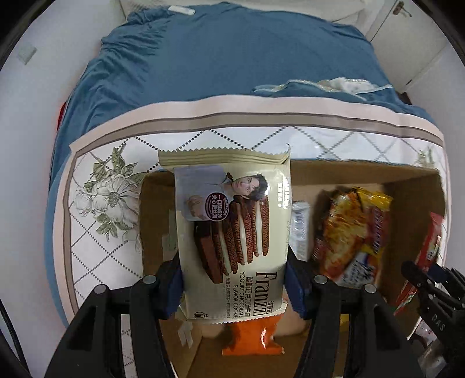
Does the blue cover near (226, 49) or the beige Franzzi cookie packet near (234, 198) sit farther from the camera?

blue cover

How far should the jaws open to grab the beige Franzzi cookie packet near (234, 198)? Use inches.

2.4

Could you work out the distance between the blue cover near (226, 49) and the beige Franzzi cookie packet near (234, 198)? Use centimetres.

61.9

